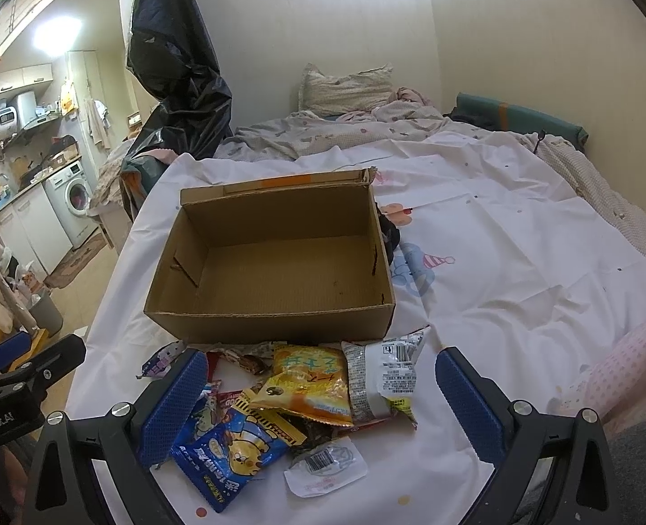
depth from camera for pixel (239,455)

7.2 in

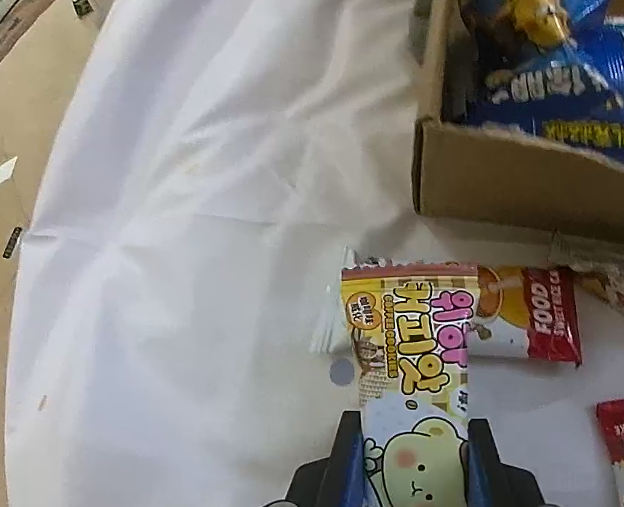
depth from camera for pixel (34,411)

7.6 in

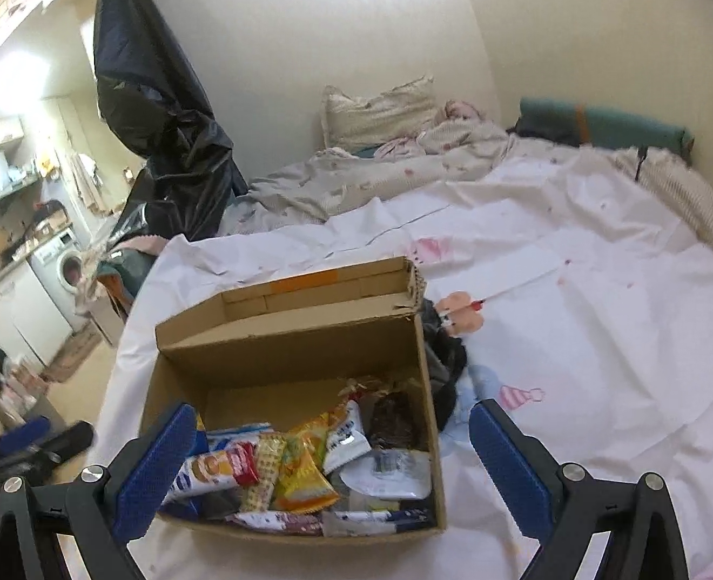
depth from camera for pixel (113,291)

21.3 in

